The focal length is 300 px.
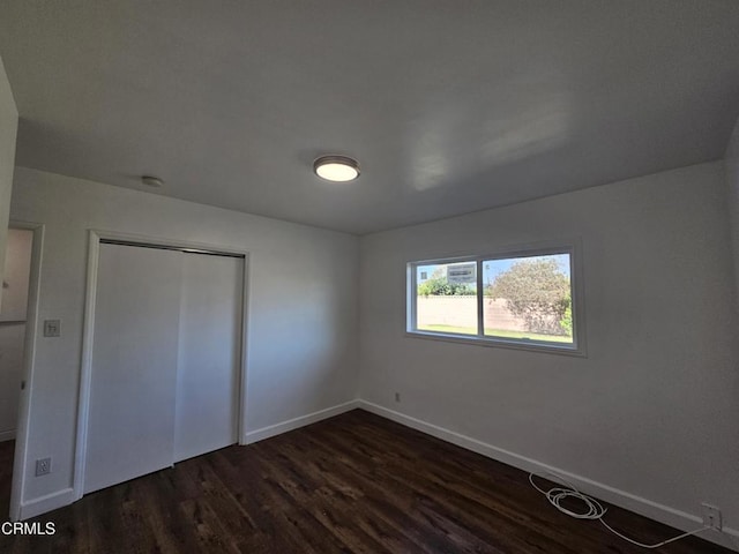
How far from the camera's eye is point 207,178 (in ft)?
7.88

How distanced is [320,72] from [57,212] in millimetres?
2439

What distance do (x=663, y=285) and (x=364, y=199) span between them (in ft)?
7.97

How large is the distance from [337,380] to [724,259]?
12.7 ft

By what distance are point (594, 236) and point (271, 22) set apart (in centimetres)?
270

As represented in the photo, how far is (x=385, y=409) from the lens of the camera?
4.04 meters

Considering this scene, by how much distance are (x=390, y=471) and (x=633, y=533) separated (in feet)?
5.71

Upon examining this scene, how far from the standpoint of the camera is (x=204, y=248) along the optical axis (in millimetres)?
3090

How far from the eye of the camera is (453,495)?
243cm

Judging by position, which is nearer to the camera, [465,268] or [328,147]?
[328,147]

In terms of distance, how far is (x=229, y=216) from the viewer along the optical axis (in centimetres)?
324

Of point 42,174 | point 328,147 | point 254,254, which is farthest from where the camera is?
point 254,254

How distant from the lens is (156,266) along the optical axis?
2.82 m

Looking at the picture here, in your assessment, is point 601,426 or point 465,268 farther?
point 465,268

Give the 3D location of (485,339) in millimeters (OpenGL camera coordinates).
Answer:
(1204, -653, -3137)

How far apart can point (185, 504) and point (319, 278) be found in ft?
8.42

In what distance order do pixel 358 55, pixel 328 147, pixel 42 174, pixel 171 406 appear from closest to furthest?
pixel 358 55 → pixel 328 147 → pixel 42 174 → pixel 171 406

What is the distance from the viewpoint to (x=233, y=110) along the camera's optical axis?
5.04 feet

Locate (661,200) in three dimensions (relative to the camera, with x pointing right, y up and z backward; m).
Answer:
(2.15, 0.57, -2.23)

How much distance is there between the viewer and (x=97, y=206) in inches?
97.7

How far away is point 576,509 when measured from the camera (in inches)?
89.2

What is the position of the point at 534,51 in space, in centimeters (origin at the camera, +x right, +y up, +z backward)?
(63, 87, -116)
